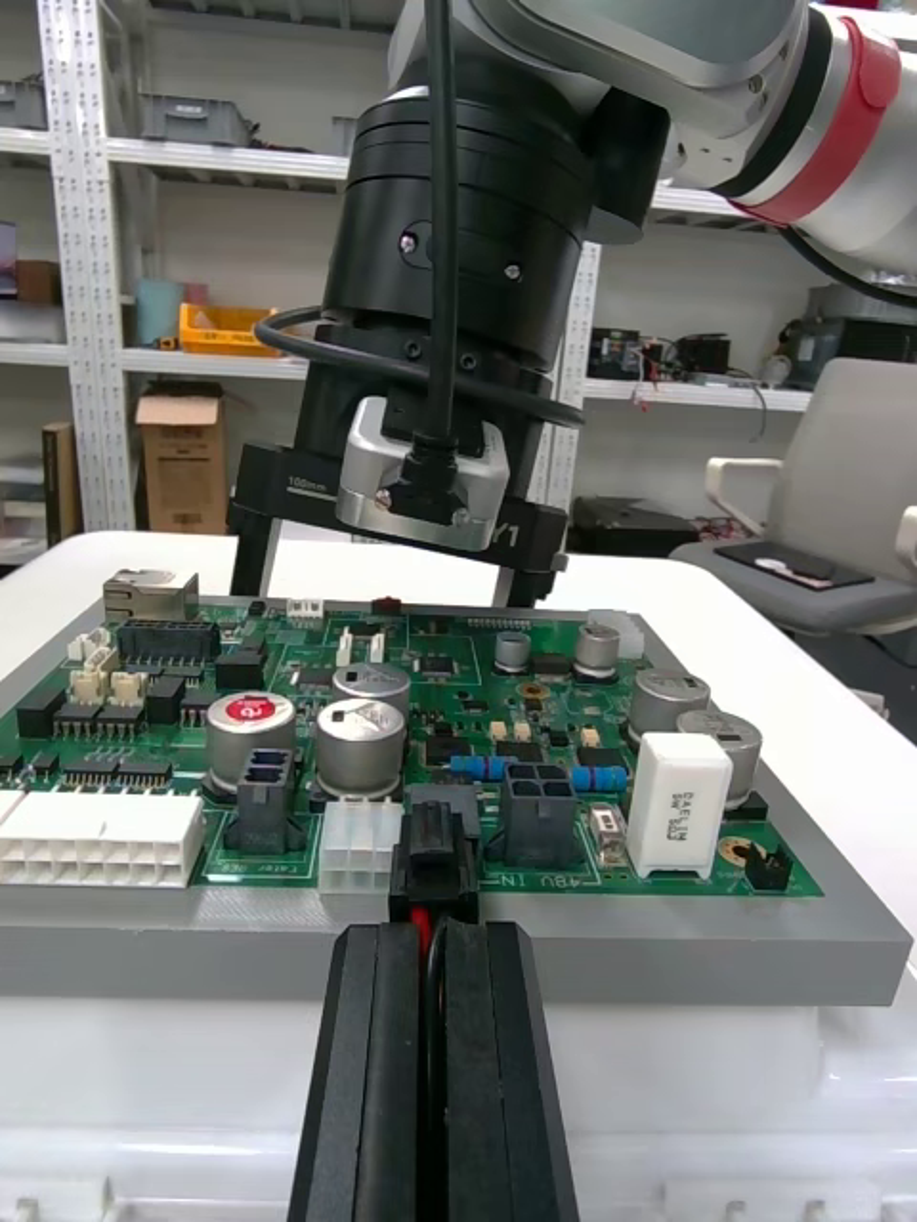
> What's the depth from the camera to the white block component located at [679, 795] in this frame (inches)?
approx. 5.2 inches
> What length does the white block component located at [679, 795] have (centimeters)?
approx. 2.4 centimeters
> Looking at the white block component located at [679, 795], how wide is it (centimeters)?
approx. 1.5 centimeters
